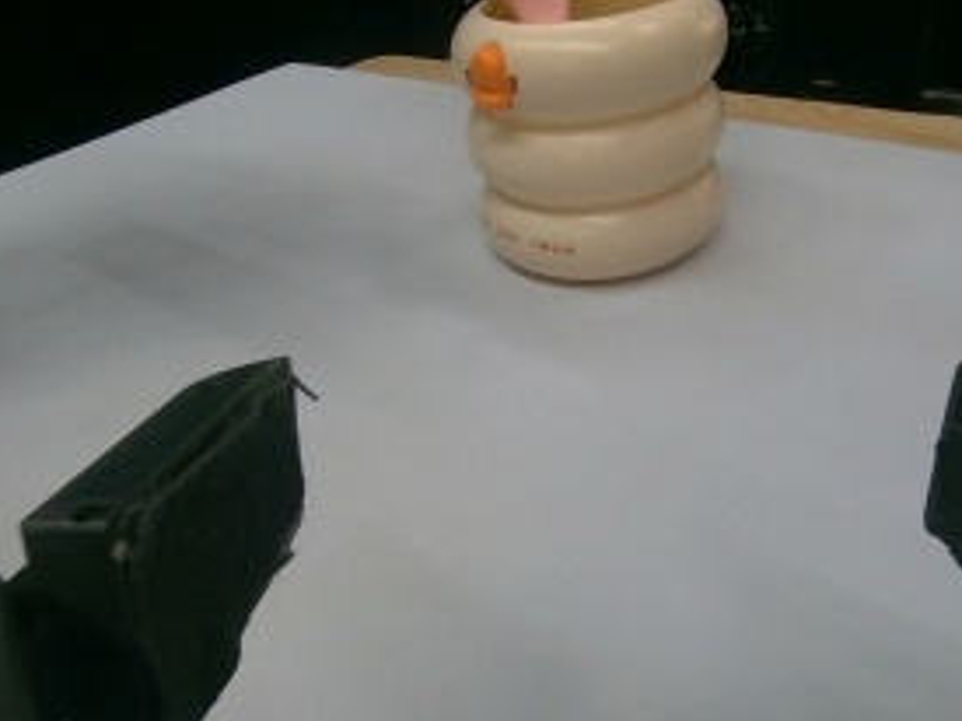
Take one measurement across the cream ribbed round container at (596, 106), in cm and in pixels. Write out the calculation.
True size ~ 9.4 cm
Edge pixels: (470, 126), (722, 126)
Apparent size = 722 - 470 = 252 px
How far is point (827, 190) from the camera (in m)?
0.344
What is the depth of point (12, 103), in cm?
69.2
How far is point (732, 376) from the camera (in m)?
0.248
